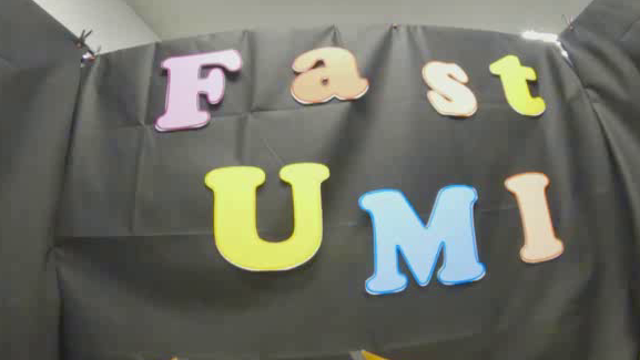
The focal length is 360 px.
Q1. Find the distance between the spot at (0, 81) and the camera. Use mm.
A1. Approx. 706 mm.

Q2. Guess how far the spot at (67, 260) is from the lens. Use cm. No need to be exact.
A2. Approx. 87 cm.

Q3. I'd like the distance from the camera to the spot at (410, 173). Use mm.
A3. Approx. 980 mm.

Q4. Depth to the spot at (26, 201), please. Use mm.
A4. Approx. 808 mm.

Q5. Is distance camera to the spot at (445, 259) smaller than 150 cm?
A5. Yes.

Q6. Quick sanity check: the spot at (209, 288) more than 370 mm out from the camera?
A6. Yes.

